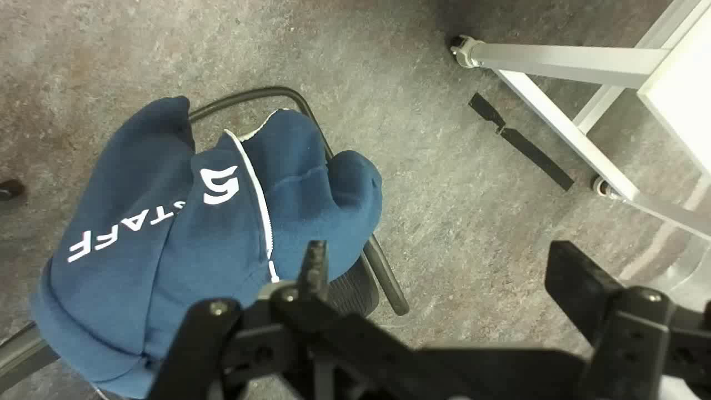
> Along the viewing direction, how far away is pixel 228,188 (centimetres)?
42.4 centimetres
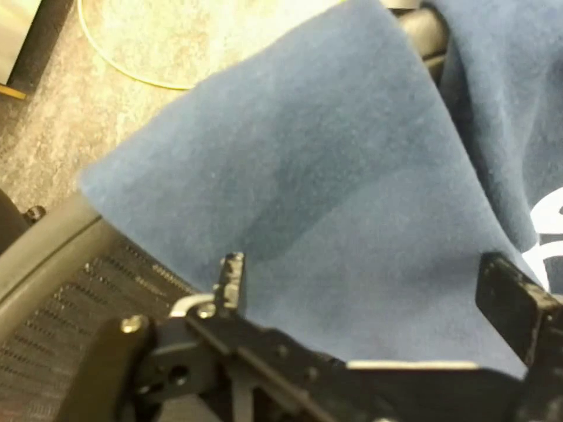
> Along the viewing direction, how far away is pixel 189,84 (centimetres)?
122.1 centimetres
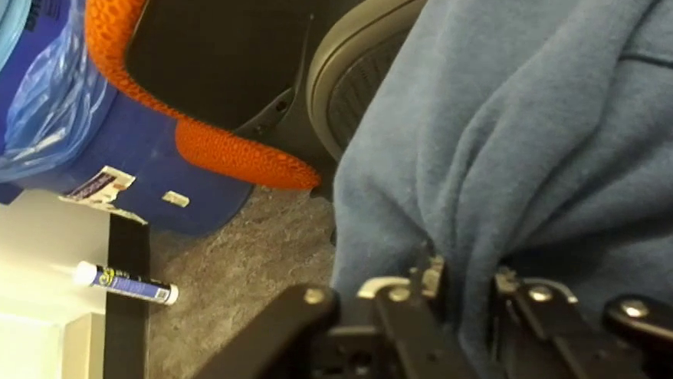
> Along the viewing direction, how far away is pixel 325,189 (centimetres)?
103.0 centimetres
